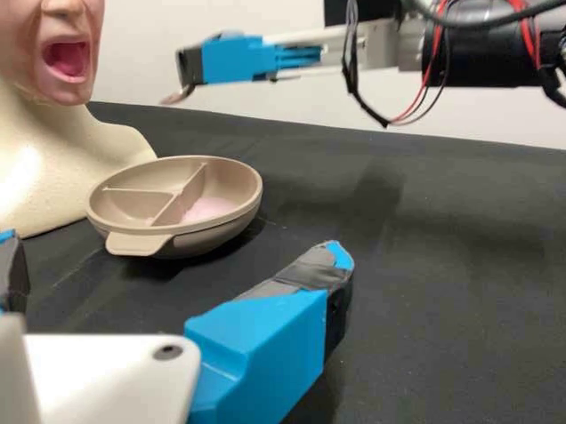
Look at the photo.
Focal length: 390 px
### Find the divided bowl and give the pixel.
(x=212, y=231)

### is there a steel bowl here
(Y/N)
N

